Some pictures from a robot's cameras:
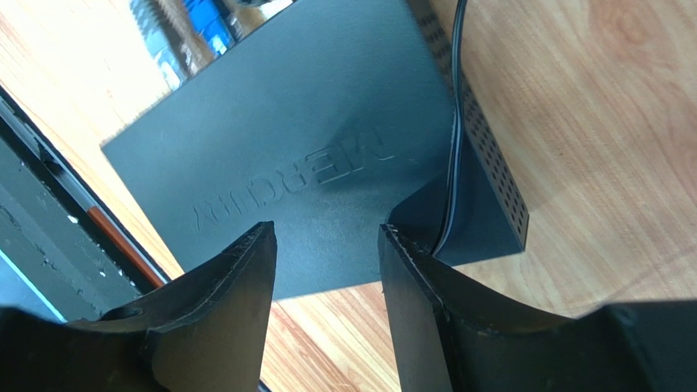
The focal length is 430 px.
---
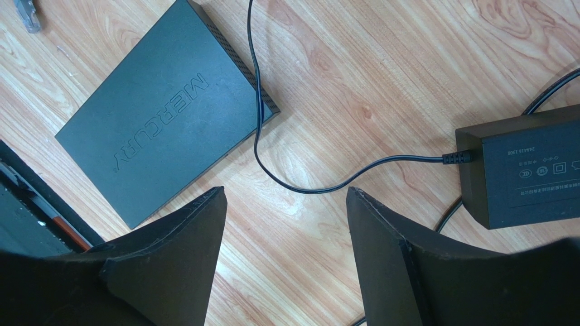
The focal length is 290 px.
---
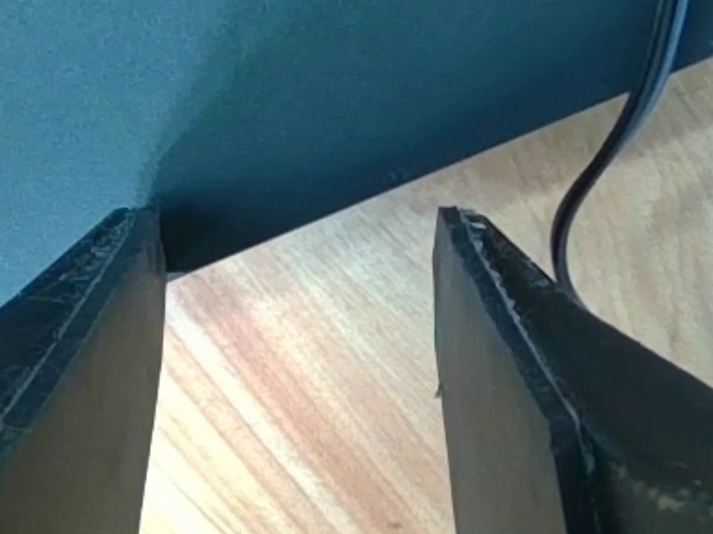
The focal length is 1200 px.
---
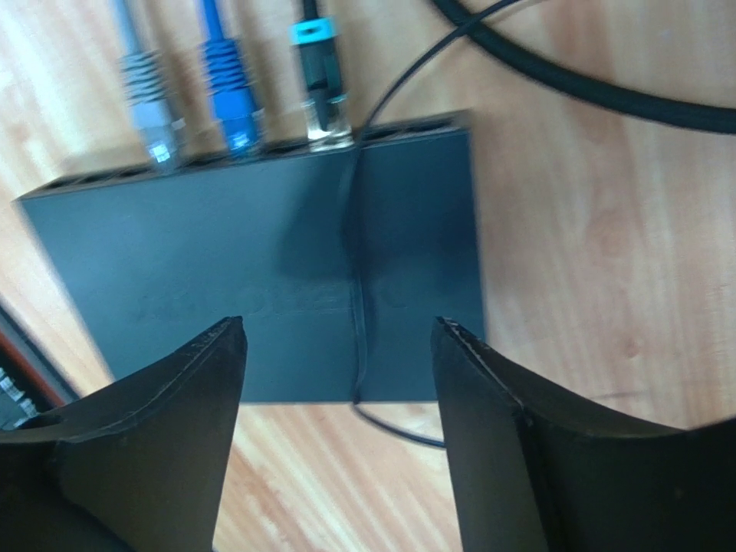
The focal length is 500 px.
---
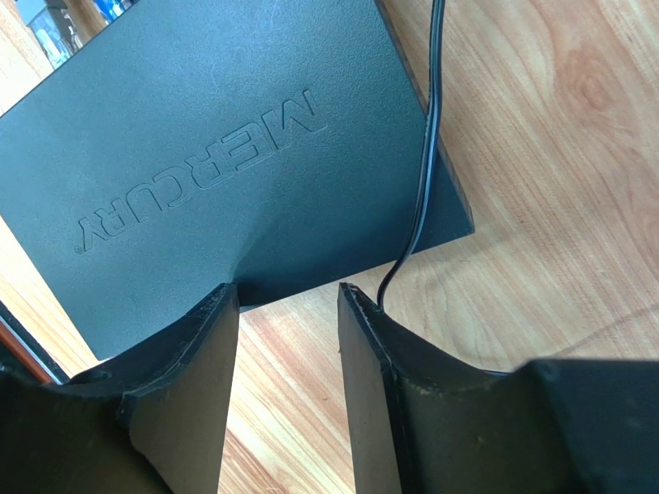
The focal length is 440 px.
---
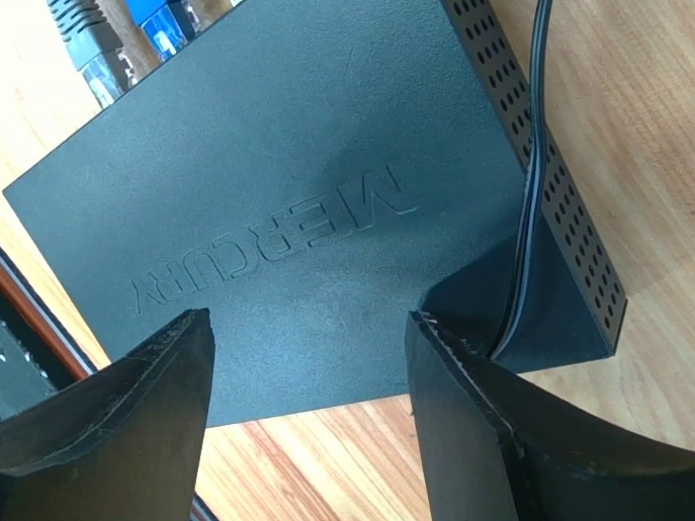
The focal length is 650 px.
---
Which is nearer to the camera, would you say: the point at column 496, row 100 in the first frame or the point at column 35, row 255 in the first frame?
the point at column 496, row 100 in the first frame
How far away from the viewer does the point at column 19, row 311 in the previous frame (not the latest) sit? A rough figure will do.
22 centimeters
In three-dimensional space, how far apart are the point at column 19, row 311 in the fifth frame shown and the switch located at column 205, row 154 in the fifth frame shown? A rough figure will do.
16 centimeters
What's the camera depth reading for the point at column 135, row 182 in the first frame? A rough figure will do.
20 centimeters
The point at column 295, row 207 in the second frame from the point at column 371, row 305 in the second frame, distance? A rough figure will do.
14 centimeters
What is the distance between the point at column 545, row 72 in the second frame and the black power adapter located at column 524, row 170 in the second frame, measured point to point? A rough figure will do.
7 centimeters
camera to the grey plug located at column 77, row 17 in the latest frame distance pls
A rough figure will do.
17 centimeters
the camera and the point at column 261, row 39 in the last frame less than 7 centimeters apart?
no
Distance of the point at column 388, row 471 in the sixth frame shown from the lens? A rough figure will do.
22 centimeters
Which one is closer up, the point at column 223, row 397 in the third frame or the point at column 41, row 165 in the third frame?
the point at column 41, row 165 in the third frame
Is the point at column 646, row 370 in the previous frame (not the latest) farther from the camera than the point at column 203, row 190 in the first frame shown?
no
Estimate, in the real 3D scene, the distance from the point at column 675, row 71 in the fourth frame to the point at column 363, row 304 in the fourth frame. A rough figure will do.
11 centimeters
